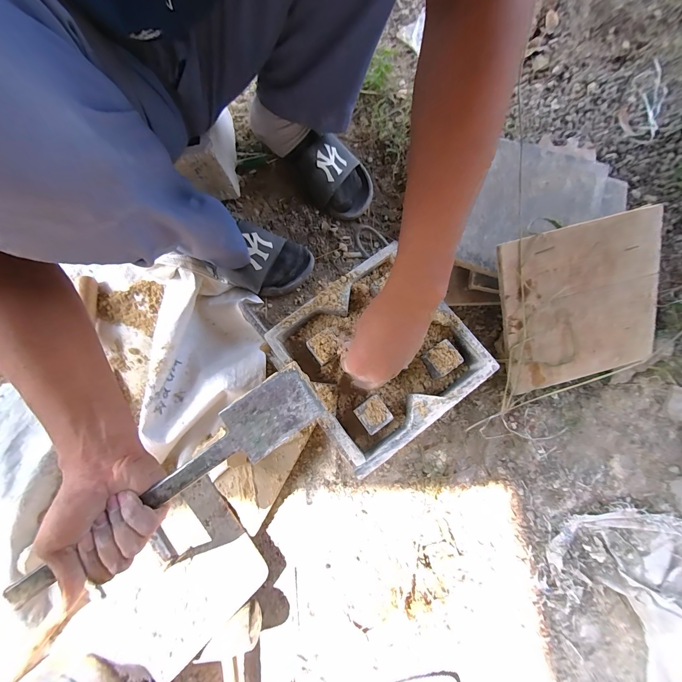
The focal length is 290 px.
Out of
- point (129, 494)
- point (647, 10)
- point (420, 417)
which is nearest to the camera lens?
point (129, 494)

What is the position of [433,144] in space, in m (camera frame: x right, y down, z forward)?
(0.075, -0.161, 0.240)

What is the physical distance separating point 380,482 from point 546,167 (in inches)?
23.89

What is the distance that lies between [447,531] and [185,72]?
2.427 feet

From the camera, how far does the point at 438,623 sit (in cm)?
44.3

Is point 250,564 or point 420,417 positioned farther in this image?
point 250,564

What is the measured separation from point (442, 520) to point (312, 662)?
0.938ft

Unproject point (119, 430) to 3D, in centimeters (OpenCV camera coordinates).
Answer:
(-21.8, 8.8, 28.9)

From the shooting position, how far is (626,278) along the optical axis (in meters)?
0.451

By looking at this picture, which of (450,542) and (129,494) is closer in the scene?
(129,494)

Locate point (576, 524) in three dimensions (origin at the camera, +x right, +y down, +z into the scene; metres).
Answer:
(0.374, 0.292, 0.468)

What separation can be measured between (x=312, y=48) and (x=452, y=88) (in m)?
0.310

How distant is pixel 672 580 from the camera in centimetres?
44.8

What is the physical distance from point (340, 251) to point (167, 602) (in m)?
0.603

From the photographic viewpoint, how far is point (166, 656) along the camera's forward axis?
1.233 ft

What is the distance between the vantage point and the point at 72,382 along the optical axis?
0.928ft

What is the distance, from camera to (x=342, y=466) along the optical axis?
1.624 ft

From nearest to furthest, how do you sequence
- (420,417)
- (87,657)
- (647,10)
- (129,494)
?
(129,494) < (420,417) < (87,657) < (647,10)

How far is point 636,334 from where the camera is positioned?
48.7cm

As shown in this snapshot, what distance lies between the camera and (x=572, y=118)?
58.5 cm

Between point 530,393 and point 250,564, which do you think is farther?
point 530,393

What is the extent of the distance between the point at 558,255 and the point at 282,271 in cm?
44.2

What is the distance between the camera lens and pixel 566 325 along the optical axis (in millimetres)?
472
